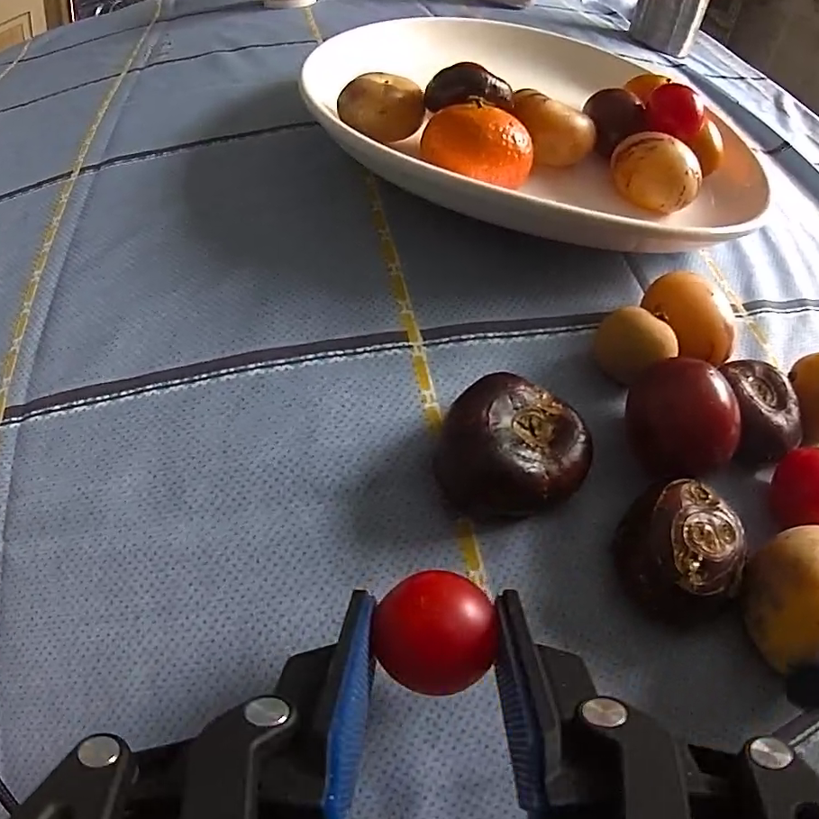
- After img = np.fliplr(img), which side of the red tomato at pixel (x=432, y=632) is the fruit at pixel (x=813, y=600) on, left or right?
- left
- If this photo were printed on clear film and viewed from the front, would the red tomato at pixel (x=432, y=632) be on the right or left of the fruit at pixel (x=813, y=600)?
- left
